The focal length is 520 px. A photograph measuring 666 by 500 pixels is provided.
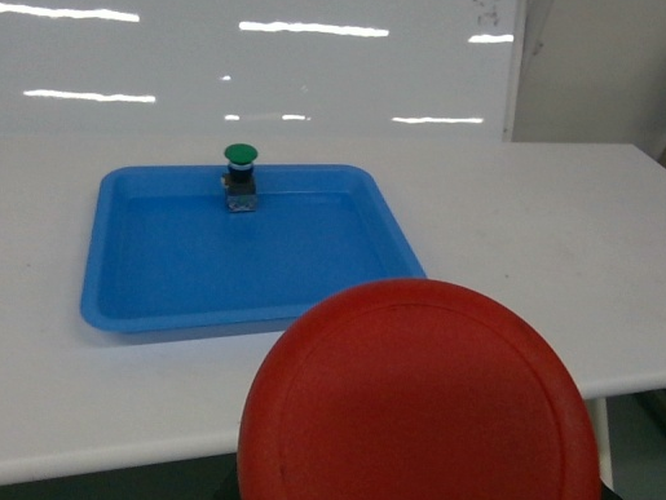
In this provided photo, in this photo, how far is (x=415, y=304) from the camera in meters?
0.074

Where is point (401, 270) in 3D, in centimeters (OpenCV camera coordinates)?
(7.3, 2.2, 55.4)

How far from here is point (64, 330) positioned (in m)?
0.462

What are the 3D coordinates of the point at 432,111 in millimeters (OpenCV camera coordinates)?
(166, -231, 868)

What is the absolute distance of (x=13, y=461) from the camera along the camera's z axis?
0.372 m

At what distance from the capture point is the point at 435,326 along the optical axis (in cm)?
7.4

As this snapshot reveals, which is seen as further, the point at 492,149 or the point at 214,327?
the point at 492,149

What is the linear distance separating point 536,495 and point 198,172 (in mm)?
608

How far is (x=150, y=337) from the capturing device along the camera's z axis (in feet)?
1.522

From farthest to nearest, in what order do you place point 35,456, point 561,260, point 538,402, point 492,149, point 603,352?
1. point 492,149
2. point 561,260
3. point 603,352
4. point 35,456
5. point 538,402

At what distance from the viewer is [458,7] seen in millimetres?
831

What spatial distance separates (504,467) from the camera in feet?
0.189

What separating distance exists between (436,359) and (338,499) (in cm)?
2.3

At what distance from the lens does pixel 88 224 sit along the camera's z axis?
0.574m

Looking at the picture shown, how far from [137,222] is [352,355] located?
21.97 inches

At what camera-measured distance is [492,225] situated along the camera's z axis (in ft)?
2.268

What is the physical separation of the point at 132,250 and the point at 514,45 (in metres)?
0.704

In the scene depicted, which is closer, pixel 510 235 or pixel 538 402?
pixel 538 402

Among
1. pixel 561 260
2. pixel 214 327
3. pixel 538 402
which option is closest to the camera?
pixel 538 402

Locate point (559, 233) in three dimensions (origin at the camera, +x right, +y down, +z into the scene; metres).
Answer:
(0.308, -0.023, 0.703)

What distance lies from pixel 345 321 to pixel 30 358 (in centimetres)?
45.1

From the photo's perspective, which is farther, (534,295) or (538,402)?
(534,295)
